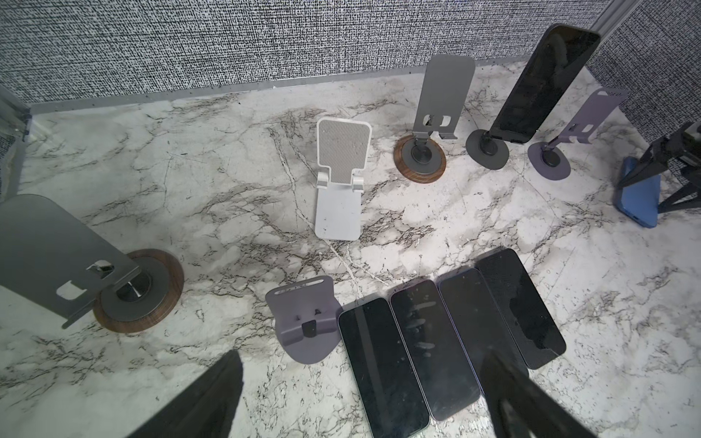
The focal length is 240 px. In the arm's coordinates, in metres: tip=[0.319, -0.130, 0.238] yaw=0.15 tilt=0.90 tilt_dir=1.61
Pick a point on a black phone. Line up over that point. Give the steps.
Black phone: pixel (568, 44)
Going straight down, the gripper lands at: (333, 352)
Gap right in the image ≈ 0.276 m
Gap up in the image ≈ 0.330 m
Image right, in the arm's axes = (cos(yaw), sin(yaw)) = (cos(0.15), sin(0.15)) = (0.989, 0.149)
Image up, in the arm's axes = (-sin(yaw), cos(yaw)) = (-0.149, 0.989)
Move = gap right * image right + gap up * image up = 0.276 * (0.989, 0.149) + 0.330 * (-0.149, 0.989) = (0.224, 0.367) m
Goal = tip + move = (0.319, -0.130) + (0.224, 0.367) = (0.543, 0.237) m
Distance to move = sqrt(0.224^2 + 0.367^2) = 0.430 m
Lined up to begin with (within 0.02 m)? 0.430 >= 0.02, so no
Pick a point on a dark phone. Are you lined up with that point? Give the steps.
Dark phone: pixel (385, 379)
Going straight down, the gripper lands at: (333, 352)
Gap right in the image ≈ 0.064 m
Gap up in the image ≈ -0.028 m
Image right, in the arm's axes = (cos(yaw), sin(yaw)) = (cos(0.15), sin(0.15)) = (0.989, 0.149)
Image up, in the arm's axes = (-sin(yaw), cos(yaw)) = (-0.149, 0.989)
Move = gap right * image right + gap up * image up = 0.064 * (0.989, 0.149) + (-0.028) * (-0.149, 0.989) = (0.067, -0.018) m
Goal = tip + move = (0.319, -0.130) + (0.067, -0.018) = (0.386, -0.148) m
Distance to move = sqrt(0.067^2 + (-0.018)^2) = 0.069 m
Lined up (within 0.02 m)? 0.069 >= 0.02, so no
